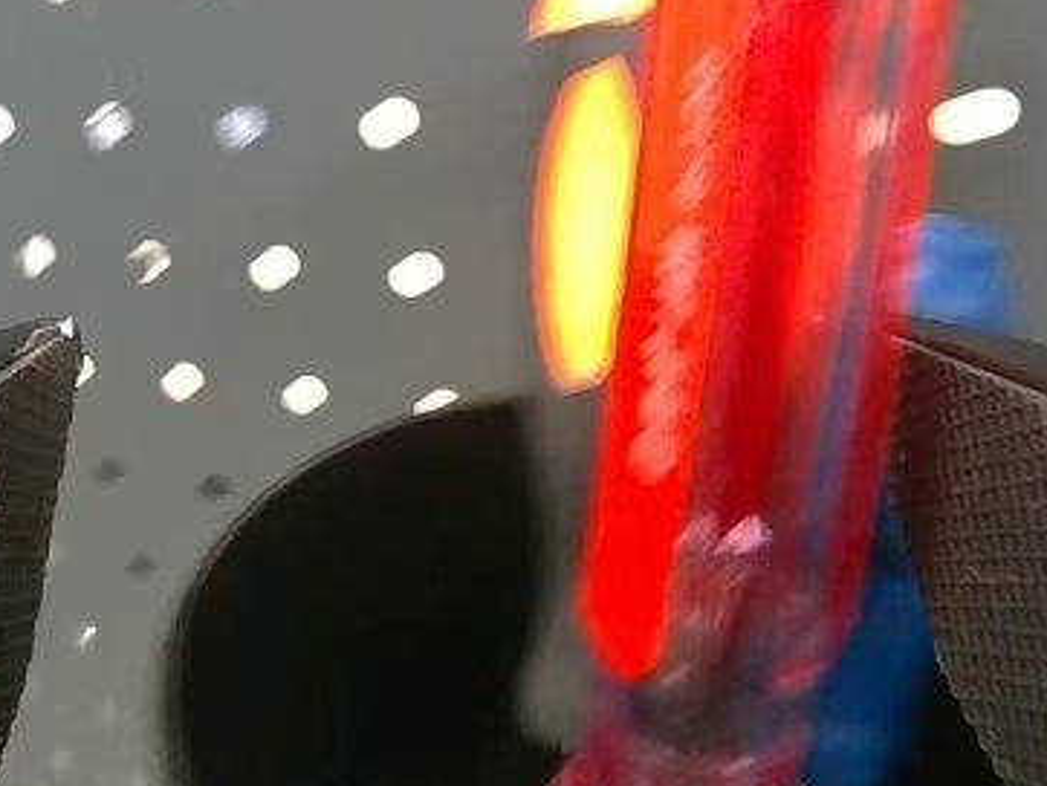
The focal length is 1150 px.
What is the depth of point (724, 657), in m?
0.09
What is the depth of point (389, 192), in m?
0.15
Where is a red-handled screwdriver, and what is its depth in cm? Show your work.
Location: (741, 388)
Edges: (603, 397), (890, 435)
Apparent size = sqrt((890 - 603)^2 + (435 - 397)^2) = 290 px
Actual size ≈ 2.2 cm
Distance = focal length * actual size / apparent size = 1150 * 2.2 / 290 = 8.7 cm
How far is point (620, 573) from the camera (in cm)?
9.1
